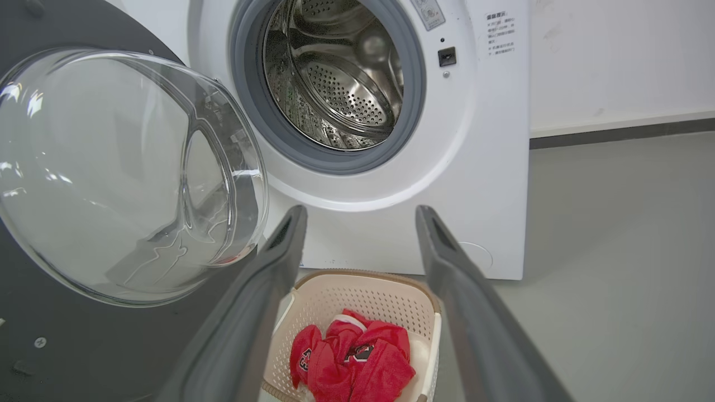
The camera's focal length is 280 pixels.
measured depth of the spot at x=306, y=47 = 31.6 inches
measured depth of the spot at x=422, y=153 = 18.4 inches
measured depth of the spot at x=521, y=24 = 12.2 inches
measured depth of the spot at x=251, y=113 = 20.5 inches
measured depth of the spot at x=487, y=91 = 14.3 inches
